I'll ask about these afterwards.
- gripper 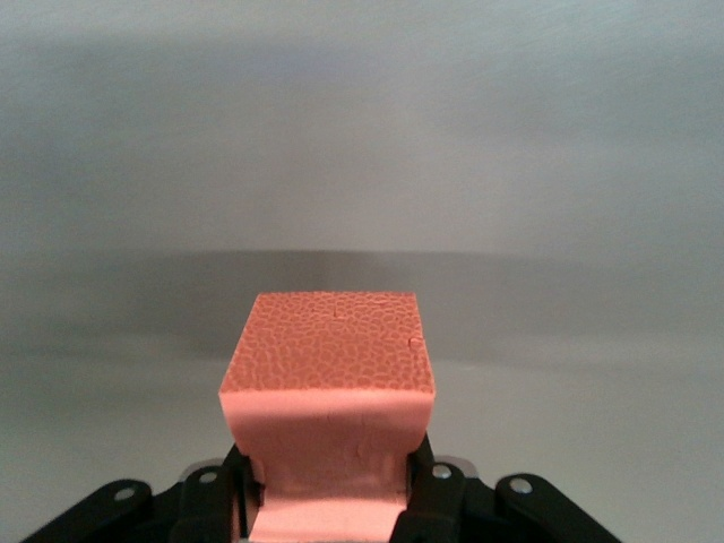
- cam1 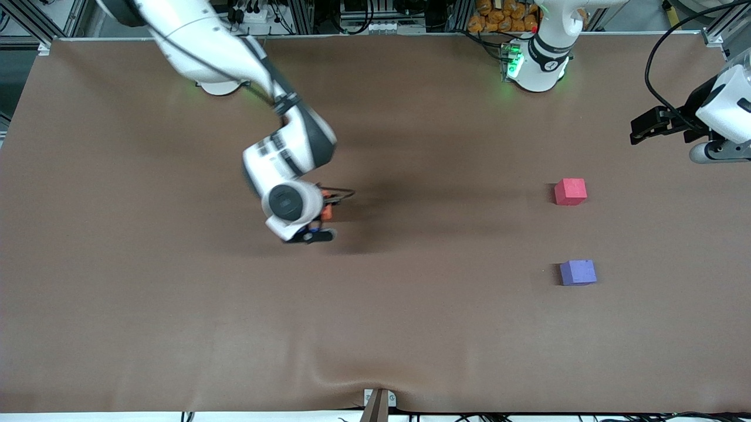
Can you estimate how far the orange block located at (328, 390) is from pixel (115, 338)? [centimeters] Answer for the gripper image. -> 18.7
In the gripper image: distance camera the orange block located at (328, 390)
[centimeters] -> 11.8
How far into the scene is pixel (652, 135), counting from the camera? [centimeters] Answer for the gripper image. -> 19.7
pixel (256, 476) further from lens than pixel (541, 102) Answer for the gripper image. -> Nope.
